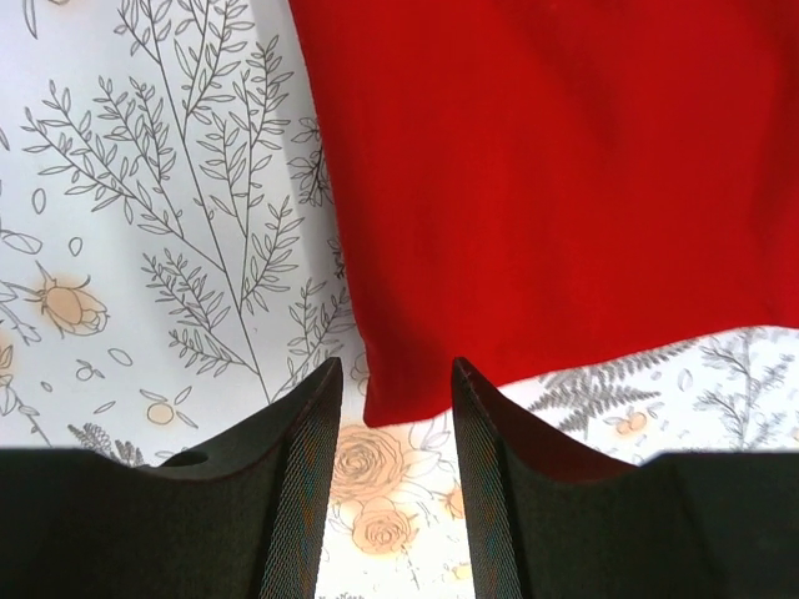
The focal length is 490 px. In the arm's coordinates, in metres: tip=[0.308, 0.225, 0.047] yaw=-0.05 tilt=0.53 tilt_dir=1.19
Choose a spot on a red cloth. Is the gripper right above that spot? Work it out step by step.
Red cloth: pixel (564, 175)
Spot straight below the gripper: (384, 337)
Gap right in the image ~ 0.060 m
Gap up in the image ~ 0.053 m
Image right, in the arm's axes = (cos(yaw), sin(yaw)) = (cos(-0.05), sin(-0.05)) = (0.999, -0.050)
Image up, in the arm's axes = (-sin(yaw), cos(yaw)) = (0.050, 0.999)
Move = gap right * image right + gap up * image up = 0.060 * (0.999, -0.050) + 0.053 * (0.050, 0.999) = (0.063, 0.050) m
Goal = tip + move = (0.308, 0.225) + (0.063, 0.050) = (0.371, 0.275) m
Length of the move = sqrt(0.063**2 + 0.050**2) = 0.080 m
Lined up (within 0.02 m)? 0.080 >= 0.02, so no
